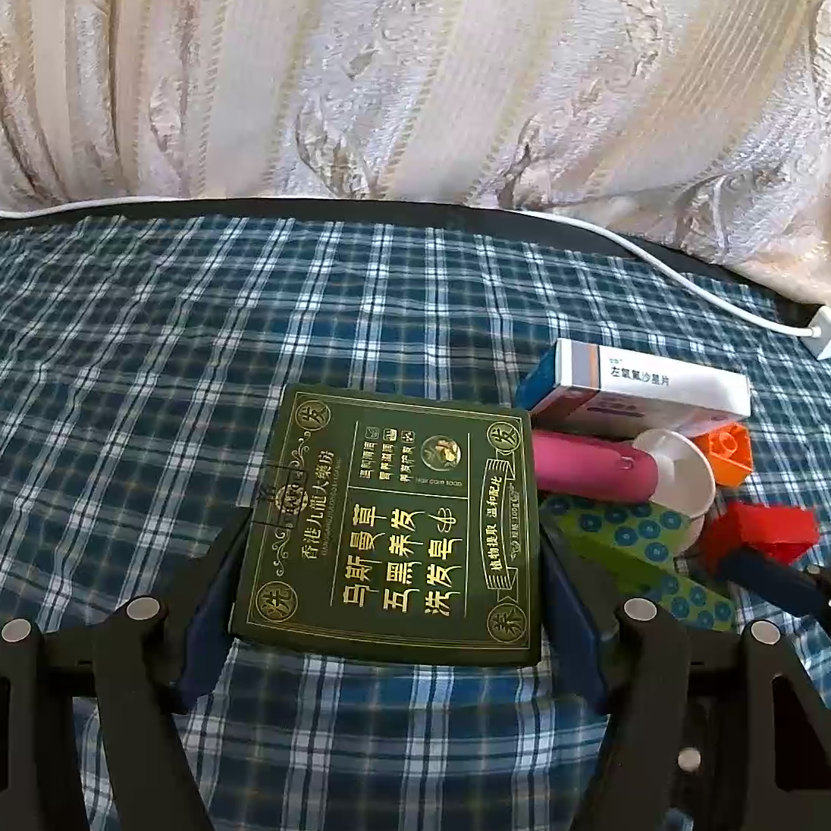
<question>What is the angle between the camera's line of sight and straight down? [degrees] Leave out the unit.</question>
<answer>39</answer>
